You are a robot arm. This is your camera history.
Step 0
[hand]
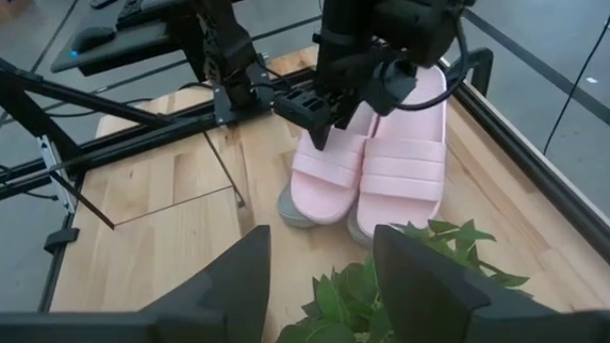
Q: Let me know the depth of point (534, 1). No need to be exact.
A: 2324 millimeters
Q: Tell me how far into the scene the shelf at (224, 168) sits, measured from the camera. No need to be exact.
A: 619 millimeters
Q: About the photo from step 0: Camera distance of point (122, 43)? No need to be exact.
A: 942 millimeters
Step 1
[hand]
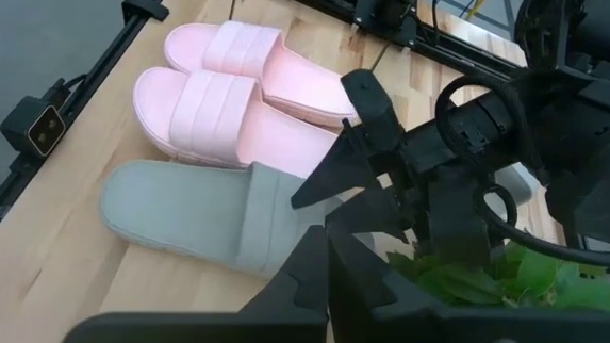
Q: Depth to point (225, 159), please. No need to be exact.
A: 342 millimeters
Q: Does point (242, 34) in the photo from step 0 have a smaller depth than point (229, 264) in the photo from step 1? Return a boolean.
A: false
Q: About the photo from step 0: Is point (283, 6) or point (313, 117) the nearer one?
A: point (313, 117)
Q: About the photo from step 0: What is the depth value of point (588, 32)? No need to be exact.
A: 1999 millimeters
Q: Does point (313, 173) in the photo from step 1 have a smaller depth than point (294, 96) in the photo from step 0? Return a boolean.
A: true
